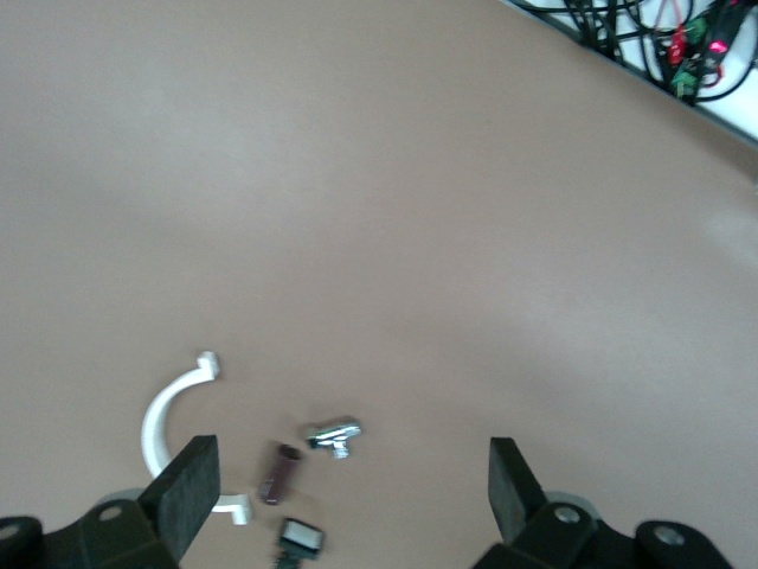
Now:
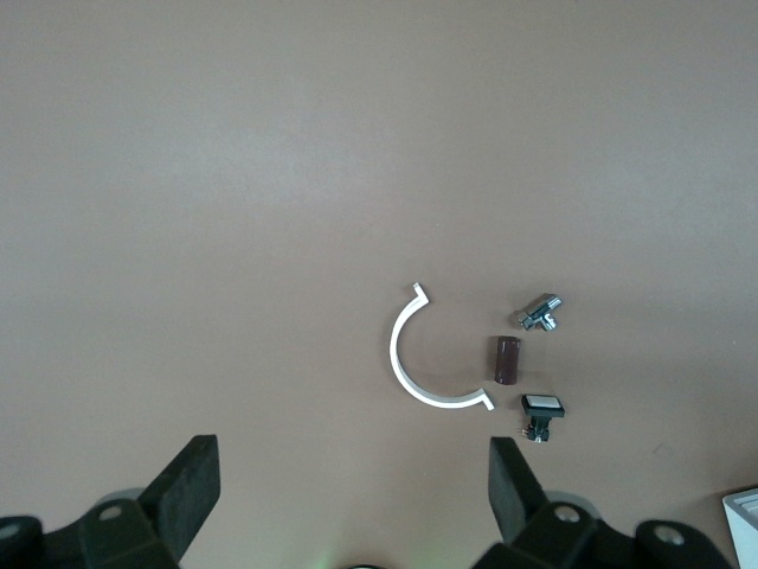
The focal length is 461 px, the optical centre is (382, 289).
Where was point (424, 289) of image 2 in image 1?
[218, 361]
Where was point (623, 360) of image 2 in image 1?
[406, 516]
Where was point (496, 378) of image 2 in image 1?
[262, 489]
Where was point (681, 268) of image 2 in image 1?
hidden
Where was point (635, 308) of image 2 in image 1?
[437, 465]
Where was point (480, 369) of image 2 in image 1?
[249, 472]
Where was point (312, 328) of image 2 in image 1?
[71, 357]
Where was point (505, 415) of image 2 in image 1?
[258, 534]
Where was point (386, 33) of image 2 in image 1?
[277, 66]
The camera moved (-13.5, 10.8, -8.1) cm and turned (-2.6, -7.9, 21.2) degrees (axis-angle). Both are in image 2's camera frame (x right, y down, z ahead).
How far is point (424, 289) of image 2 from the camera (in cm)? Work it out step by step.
Same point in image 1: (218, 361)
Lens distortion: small
Corrected for the turn = (218, 361) rotated by (2.6, 7.9, -21.2) degrees = (318, 379)
Parallax in x = 318 - 424 = -106 px
Pixels from centre = 318 - 382 = -64 px
Depth = (focal length × move right - pixels from centre × move ahead) / parallax = (461 × (-13.5) - (-64) × (-8.1)) / (-106) = (-6223.5 - 518.4) / (-106) = -6741.9 / (-106) = 63.6 cm
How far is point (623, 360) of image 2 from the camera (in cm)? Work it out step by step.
Same point in image 1: (406, 516)
Lens distortion: small
Corrected for the turn = (406, 516) rotated by (2.6, 7.9, -21.2) degrees = (546, 461)
Parallax in y = 461 - 360 = 101 px
Pixels from centre = 461 - 289 = 172 px
Depth = (focal length × move down - pixels from centre × move ahead) / parallax = (461 × 10.8 - 172 × (-8.1)) / 101 = (4978.8 - (-1393.2)) / 101 = 6372 / 101 = 63.1 cm
